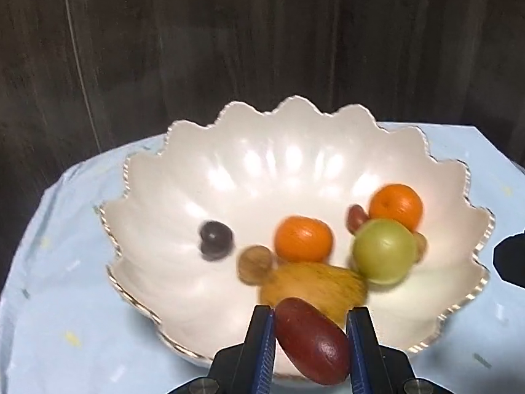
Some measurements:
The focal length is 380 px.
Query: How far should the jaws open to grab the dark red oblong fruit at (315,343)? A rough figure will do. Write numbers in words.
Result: two centimetres
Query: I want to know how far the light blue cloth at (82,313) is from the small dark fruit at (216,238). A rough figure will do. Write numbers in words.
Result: twelve centimetres
